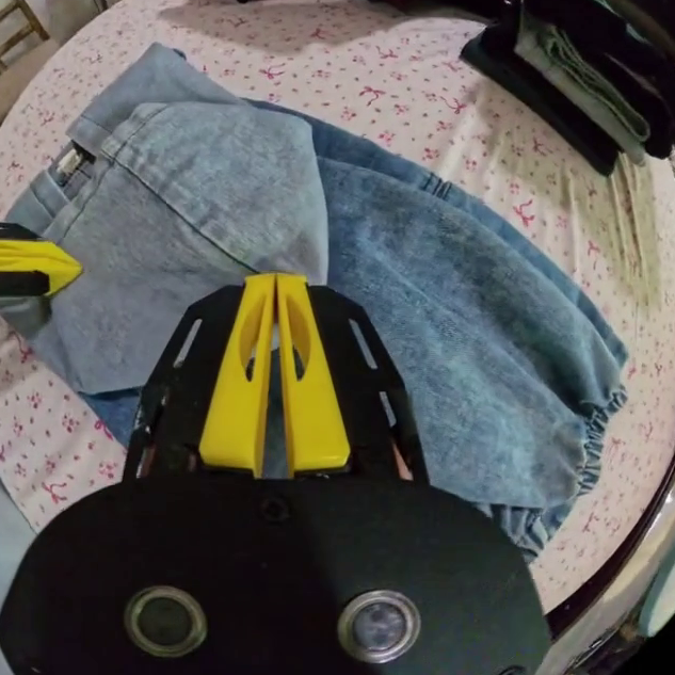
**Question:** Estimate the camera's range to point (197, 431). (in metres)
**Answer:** About 0.064 metres.

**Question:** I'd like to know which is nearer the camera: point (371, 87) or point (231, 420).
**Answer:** Point (231, 420).

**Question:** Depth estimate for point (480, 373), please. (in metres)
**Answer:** About 0.225 metres.

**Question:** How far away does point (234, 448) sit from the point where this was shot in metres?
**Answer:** About 0.064 metres.

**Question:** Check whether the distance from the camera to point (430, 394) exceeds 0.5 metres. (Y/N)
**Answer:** N.

